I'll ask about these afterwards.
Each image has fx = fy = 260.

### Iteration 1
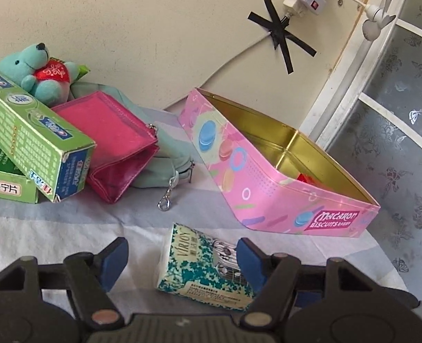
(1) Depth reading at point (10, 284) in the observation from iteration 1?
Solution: About 6.3 centimetres.
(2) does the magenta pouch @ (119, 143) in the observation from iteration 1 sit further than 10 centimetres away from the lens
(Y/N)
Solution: Y.

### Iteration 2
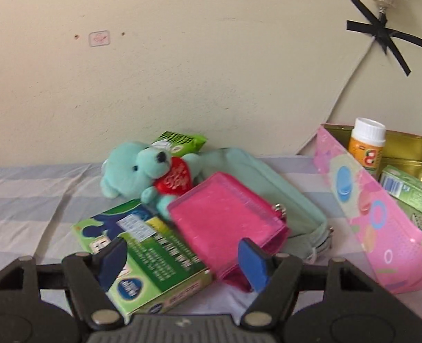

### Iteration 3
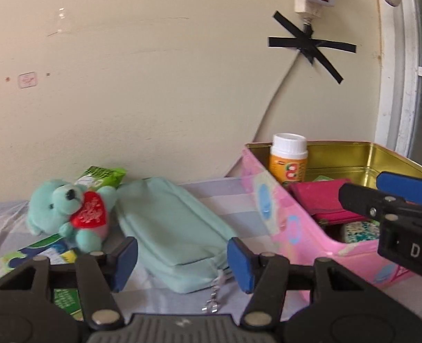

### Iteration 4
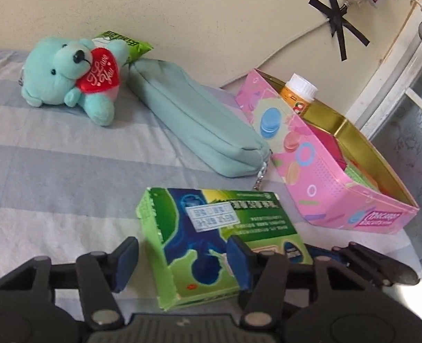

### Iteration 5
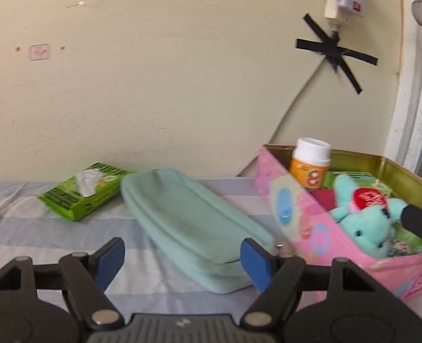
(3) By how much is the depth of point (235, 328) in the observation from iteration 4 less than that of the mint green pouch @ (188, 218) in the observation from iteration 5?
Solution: 23.7 centimetres.
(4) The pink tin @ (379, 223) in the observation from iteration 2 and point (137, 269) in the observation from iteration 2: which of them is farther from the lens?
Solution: The pink tin @ (379, 223) in the observation from iteration 2.
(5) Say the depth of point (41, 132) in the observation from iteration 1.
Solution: About 13.7 centimetres.
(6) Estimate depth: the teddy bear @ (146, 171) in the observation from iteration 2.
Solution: About 26.7 centimetres.
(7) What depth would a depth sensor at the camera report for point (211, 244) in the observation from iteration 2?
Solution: About 19.5 centimetres.
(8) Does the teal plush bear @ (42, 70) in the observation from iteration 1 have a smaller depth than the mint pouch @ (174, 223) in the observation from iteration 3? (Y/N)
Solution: Y.
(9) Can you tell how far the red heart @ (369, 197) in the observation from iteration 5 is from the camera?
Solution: About 23.6 centimetres.
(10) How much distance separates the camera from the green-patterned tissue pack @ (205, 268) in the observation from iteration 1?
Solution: About 16.9 centimetres.
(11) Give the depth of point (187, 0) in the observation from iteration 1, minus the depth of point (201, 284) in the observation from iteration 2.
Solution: 18.3 centimetres.
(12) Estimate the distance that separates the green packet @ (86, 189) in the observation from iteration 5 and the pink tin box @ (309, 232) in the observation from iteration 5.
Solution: About 28.1 centimetres.
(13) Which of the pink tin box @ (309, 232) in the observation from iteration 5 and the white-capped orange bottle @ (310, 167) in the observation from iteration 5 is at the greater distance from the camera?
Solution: The white-capped orange bottle.
